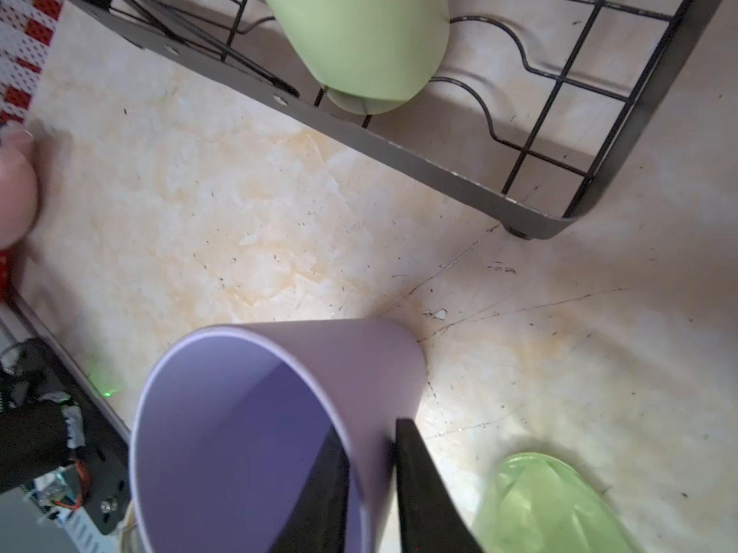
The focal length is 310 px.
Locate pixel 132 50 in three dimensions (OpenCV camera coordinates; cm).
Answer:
(-22.9, -20.3, 29.6)

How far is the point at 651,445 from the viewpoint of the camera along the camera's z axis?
161mm

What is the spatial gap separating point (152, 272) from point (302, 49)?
23.1cm

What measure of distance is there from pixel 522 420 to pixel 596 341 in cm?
5.8

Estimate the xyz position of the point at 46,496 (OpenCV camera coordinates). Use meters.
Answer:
(-0.305, 0.194, 0.295)

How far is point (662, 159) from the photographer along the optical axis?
6.35 inches

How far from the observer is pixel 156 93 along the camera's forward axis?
0.282 m

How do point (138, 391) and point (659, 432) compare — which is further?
point (138, 391)

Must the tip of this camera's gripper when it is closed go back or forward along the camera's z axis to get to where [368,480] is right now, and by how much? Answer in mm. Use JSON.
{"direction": "back", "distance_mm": 25}

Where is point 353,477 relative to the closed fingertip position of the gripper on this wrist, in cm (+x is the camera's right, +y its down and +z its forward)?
(-0.4, -0.9, -2.9)

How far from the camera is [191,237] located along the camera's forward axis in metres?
0.265

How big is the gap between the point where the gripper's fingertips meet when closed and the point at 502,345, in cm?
11.9

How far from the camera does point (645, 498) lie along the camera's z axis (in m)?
0.162

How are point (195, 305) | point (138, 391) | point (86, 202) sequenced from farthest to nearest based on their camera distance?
1. point (86, 202)
2. point (138, 391)
3. point (195, 305)

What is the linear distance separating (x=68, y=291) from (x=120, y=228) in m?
0.097

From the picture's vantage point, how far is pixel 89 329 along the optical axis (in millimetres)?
309

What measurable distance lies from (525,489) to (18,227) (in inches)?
19.71

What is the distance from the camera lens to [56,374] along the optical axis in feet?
1.007

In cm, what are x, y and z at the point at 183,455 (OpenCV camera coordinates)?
(-6.1, 5.5, 10.3)

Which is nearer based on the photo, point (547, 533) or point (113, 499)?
point (547, 533)

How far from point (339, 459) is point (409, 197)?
0.520 feet

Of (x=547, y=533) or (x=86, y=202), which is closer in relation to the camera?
(x=547, y=533)

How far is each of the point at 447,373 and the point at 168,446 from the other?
148 millimetres

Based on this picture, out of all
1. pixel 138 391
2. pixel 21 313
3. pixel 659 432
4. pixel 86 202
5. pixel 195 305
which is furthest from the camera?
pixel 21 313

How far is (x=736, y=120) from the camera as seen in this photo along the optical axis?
152 millimetres

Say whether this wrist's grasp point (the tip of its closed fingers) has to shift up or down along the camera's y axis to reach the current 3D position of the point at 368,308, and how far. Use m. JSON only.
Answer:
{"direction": "up", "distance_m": 0.029}

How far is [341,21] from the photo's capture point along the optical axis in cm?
12.9
